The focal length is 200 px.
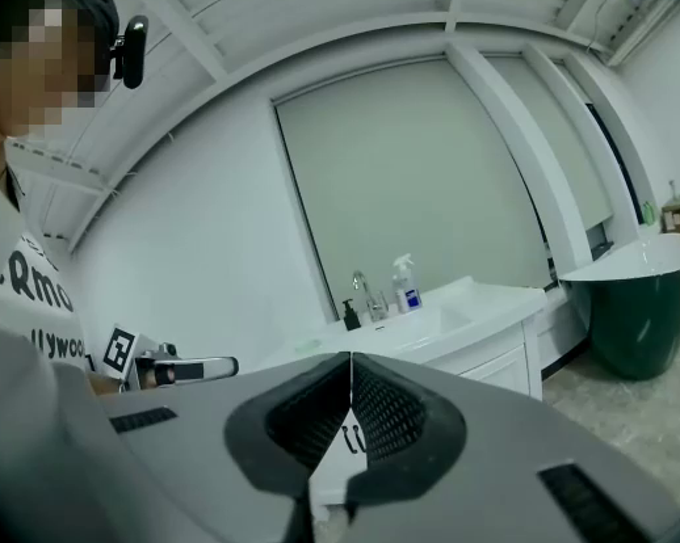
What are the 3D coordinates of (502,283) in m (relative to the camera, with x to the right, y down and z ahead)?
(1.062, 0.103, 1.067)

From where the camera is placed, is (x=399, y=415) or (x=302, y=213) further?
(x=302, y=213)

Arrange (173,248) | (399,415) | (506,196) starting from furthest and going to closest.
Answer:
(173,248), (506,196), (399,415)

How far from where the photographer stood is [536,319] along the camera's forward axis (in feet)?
1.428

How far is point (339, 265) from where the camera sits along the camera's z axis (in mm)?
1207

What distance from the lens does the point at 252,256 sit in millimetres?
1099

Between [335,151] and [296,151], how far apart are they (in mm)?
291

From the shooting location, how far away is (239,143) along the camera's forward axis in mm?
1145

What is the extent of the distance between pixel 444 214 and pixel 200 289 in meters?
1.643

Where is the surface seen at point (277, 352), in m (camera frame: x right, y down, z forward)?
(-0.305, 0.394, 0.926)

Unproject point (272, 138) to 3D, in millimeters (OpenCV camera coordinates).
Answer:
(-458, -858, 1102)

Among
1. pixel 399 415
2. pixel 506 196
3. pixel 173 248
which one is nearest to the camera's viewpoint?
pixel 399 415

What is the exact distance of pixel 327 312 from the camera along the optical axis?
43.78 inches

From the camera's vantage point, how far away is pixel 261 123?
3.685 feet

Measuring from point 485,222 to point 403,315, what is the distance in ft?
2.842

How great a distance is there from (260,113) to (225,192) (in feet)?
2.096

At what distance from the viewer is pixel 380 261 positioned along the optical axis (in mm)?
1171

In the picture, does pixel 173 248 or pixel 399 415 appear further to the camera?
pixel 173 248

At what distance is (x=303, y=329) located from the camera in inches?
41.20

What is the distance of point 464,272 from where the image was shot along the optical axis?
1103 millimetres

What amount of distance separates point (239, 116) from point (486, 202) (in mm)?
1896

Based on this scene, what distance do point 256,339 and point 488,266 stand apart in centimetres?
149.6
